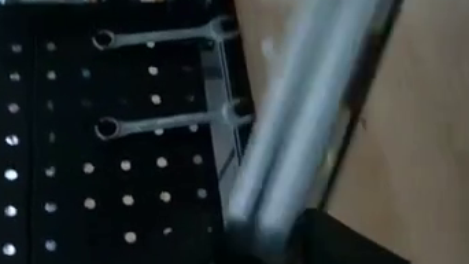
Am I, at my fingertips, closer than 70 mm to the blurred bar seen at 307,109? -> yes
